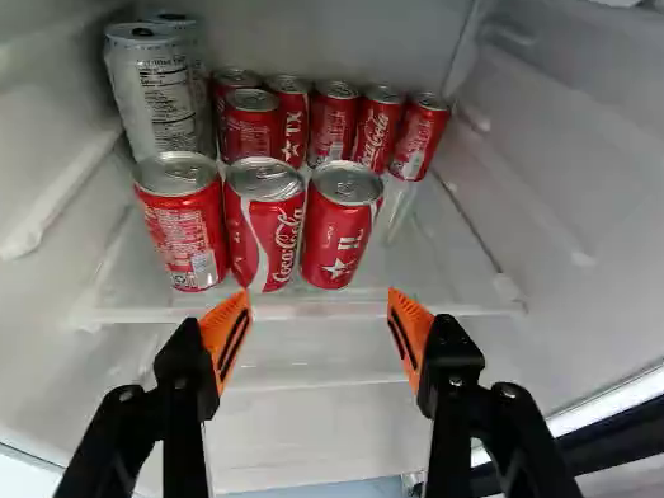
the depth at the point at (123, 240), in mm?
285 mm
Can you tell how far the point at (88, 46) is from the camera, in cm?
22.3 cm
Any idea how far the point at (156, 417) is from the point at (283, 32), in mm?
375 mm
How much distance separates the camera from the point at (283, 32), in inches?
13.0 in
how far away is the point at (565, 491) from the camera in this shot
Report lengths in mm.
87 mm
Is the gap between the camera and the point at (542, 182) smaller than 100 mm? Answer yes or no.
no
